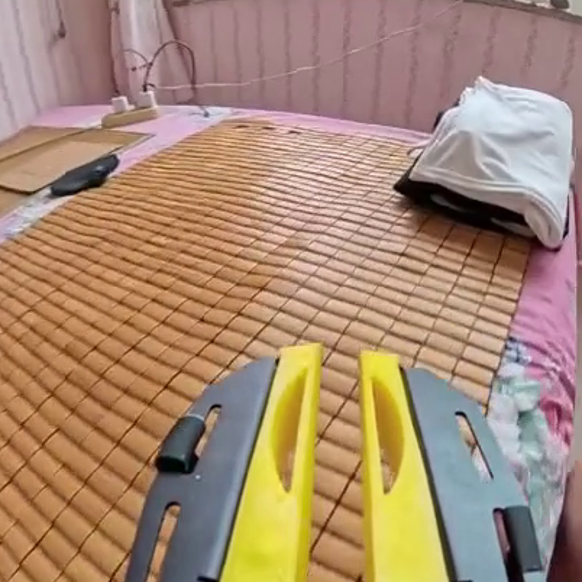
Q1. I'd like to know the distance between the spot at pixel [508, 58] and the spot at pixel [290, 332]. I need it in cm. A rough figure will do.
A1. 143

Q2. I'd like to know the distance between the spot at pixel [120, 206] and the spot at pixel [529, 36]. I need it in cm. A rough figure will do.
A2. 143

Q3. I'd like to know the distance between the spot at pixel [345, 0] and the spot at pixel [349, 391]. I need it in cm. A rough figure will do.
A3. 165

Q4. Give the depth of the spot at pixel [495, 410] relative to the camera. I need it in cm. A rough figure will do.
A4. 37

Q5. How far back from the lens is the spot at pixel [349, 391]? I need it in cm. A rough figure will do.
A5. 40

